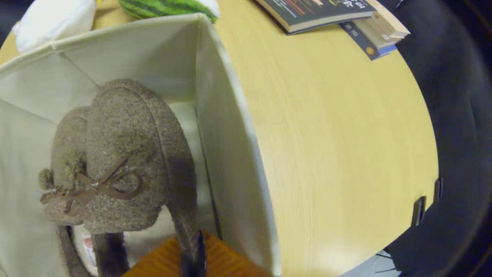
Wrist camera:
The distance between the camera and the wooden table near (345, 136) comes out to 0.316 m.
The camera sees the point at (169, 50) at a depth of 0.124 m.
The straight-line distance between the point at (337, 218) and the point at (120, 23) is 0.524 m.
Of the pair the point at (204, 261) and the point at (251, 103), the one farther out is the point at (251, 103).
